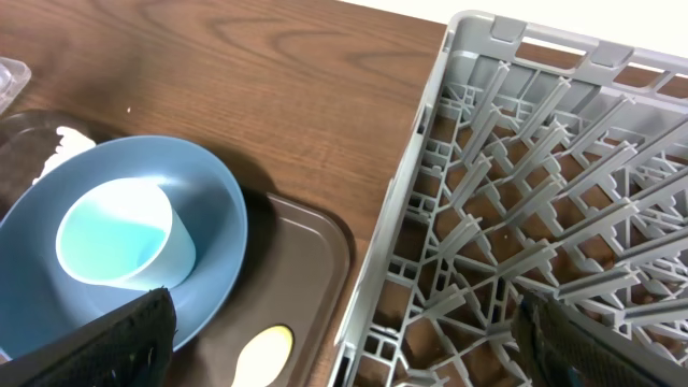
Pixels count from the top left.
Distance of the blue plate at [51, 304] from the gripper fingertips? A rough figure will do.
31 cm, roughly.
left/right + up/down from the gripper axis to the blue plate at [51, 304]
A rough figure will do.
Move the gripper 24 cm left and 13 cm down.
